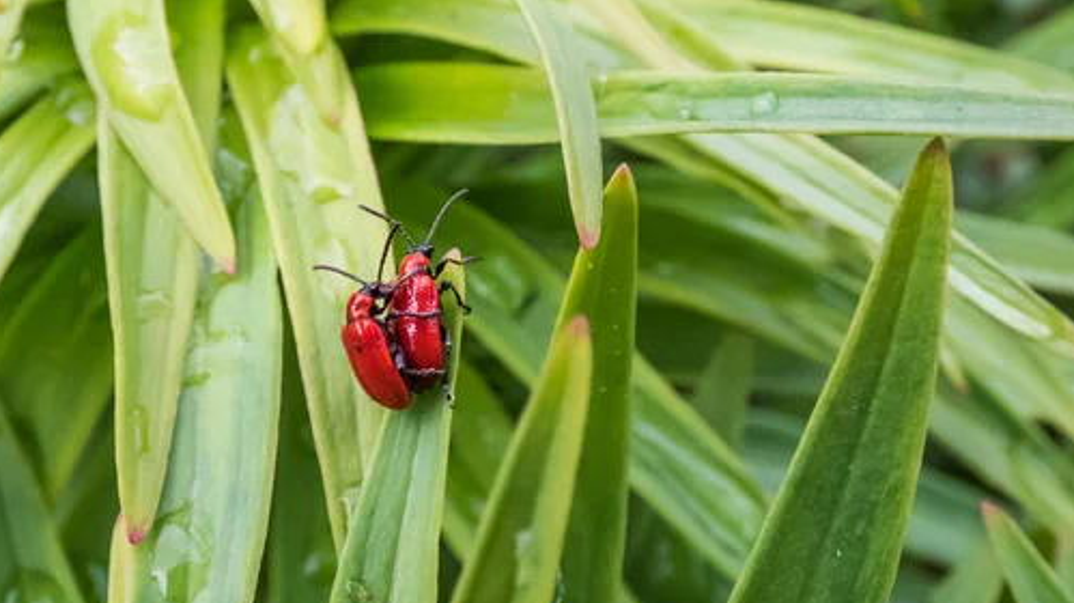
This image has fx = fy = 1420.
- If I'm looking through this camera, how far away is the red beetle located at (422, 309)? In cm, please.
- 8.5 centimetres
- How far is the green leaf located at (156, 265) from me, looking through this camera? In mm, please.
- 77 millimetres
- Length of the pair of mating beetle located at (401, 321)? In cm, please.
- 1.2 centimetres
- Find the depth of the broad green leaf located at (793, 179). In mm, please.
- 84 millimetres
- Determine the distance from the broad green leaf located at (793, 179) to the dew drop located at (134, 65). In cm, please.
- 3.8 centimetres
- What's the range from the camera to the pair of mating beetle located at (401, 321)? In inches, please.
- 3.2 inches
